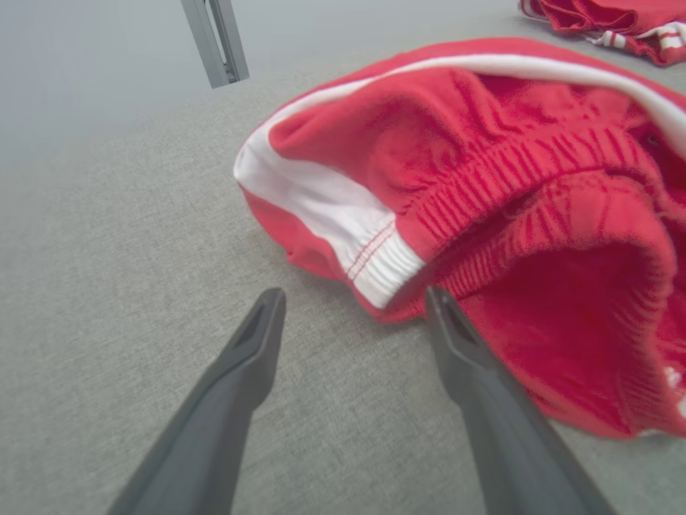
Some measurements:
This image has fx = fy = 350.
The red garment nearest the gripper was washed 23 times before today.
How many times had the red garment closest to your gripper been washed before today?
23 times
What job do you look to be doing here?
I seem to be reaching for a piece of clothing, perhaps to pick it up or fold it.
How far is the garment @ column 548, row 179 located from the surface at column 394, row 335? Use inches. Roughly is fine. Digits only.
3
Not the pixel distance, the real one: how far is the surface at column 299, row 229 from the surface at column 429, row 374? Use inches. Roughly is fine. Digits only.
3
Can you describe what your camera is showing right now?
A crumpled piece of red fabric with a white stripe and a gathered, elasticated edge lies on a grey surface, just beyond my two dark gripper fingers. Another bit of red and white fabric is in the top right corner. A metal post or rail stands out against a pale background at the top left.
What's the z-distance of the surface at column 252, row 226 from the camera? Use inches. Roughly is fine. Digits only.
7
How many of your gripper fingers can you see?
Two
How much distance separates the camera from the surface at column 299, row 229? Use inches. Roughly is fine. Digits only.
5
